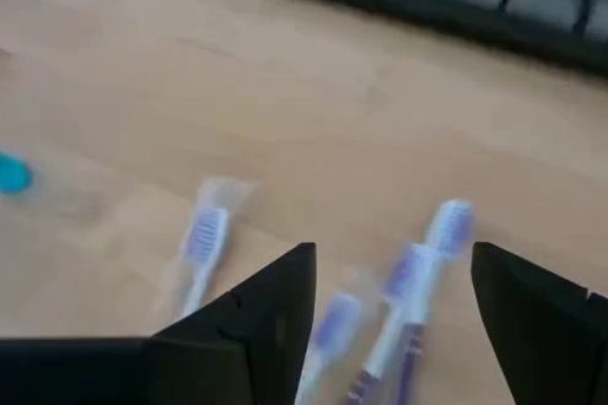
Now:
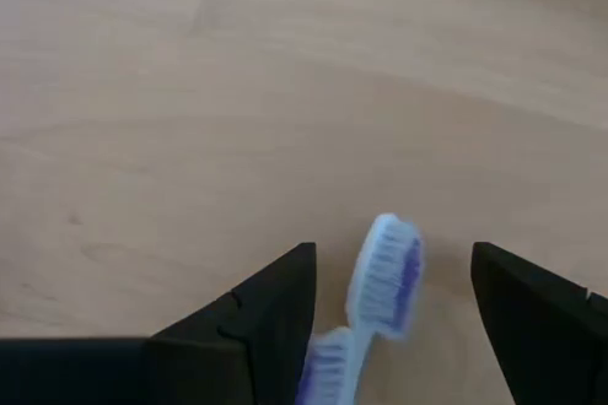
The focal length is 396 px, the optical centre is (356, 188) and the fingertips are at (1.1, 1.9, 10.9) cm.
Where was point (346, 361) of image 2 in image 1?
[423, 272]
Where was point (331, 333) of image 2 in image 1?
[420, 245]
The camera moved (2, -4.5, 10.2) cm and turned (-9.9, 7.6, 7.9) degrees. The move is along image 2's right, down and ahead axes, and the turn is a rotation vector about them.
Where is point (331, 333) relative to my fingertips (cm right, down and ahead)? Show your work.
In image 1: (420, 245)
Lens distortion: small
Without the rotation = (420, 245) rotated by (9.9, -7.6, -7.9) degrees = (369, 170)
Shift in y = 170 - 333 = -163 px
Pixels from centre = 170 - 188 = -18 px
Depth = (focal length · move down - pixels from centre · move ahead) / shift = (396 · (-4.5) - (-18) · 10.2) / (-163) = (-1782 - (-183.6)) / (-163) = -1598.4 / (-163) = 9.8 cm
Right of the camera = (x - centre x) · depth / focal length = (331 - 356) · 9.8 / 396 = -0.6 cm
Down from the camera = (y - centre y) · depth / focal length = (333 - 188) · 9.8 / 396 = 3.6 cm
From the fingertips = (right, down, depth) - fingertips = (-0.6, 3.6, 9.8) - (1.1, 1.9, 10.9) = (-1.7, 1.7, -1.1) cm
If I closed now, would that point be between the fingertips? maybe
